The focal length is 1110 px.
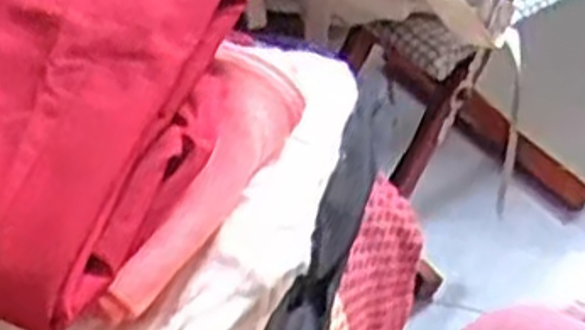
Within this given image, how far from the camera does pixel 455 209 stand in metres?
1.353

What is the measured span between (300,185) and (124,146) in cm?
11.1

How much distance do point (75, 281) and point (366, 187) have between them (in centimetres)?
24.2

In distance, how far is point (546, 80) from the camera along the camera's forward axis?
1.831 m

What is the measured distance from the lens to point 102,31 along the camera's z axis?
55.2cm

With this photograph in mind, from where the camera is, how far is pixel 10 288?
49.5 cm

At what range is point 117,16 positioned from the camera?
0.560 m

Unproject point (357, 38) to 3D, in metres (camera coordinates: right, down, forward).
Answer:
(0.062, -0.123, 1.076)

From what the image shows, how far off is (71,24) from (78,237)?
12.4cm

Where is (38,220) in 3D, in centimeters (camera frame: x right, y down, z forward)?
(-11.7, 2.6, 50.3)

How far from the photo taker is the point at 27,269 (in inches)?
19.45

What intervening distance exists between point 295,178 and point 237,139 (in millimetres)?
43

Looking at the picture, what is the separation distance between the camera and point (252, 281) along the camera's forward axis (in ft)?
1.735

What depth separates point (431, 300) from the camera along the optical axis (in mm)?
1227

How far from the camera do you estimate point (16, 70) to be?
0.551 metres

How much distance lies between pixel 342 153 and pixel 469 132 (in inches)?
29.33

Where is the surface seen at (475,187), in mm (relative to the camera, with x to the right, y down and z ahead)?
(220, 26, 1369)

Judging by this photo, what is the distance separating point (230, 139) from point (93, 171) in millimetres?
86
